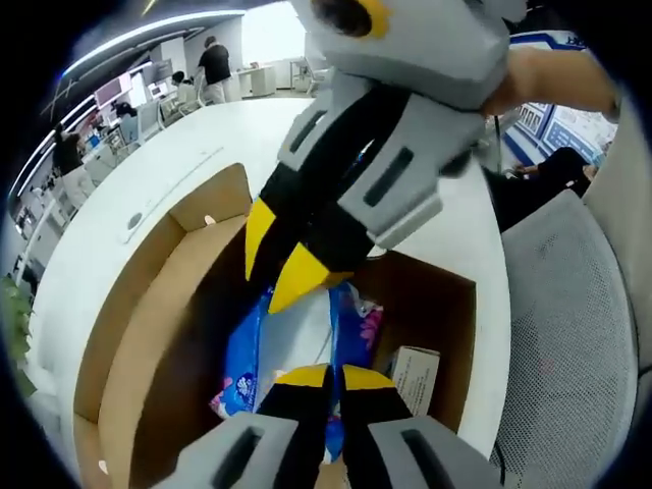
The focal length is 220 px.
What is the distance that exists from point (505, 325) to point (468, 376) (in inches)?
6.50

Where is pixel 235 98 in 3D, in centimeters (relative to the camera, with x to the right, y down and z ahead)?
(-165.2, -273.3, 241.8)

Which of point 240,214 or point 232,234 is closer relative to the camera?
point 232,234

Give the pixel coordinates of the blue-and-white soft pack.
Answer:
(295,346)

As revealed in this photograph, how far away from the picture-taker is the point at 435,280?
12.2cm

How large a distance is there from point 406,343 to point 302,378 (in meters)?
0.11

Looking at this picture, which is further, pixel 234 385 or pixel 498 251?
pixel 498 251

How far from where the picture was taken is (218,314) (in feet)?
0.40

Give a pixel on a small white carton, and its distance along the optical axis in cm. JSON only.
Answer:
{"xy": [413, 375], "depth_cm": 10.6}

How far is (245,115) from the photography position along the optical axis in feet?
1.65

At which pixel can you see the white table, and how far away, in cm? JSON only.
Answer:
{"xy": [163, 173], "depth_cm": 33.0}

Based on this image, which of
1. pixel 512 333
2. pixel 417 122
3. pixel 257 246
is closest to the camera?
pixel 417 122

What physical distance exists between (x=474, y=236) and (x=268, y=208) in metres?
0.28

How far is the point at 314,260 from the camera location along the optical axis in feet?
0.29

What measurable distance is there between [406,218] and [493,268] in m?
0.24

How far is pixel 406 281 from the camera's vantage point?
0.13 meters

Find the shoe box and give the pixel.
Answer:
[153, 336]

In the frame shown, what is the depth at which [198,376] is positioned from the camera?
4.11 inches

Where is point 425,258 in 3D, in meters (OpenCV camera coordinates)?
(0.101, -0.008, 0.231)

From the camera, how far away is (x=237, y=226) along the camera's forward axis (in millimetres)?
129

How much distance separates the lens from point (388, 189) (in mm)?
76
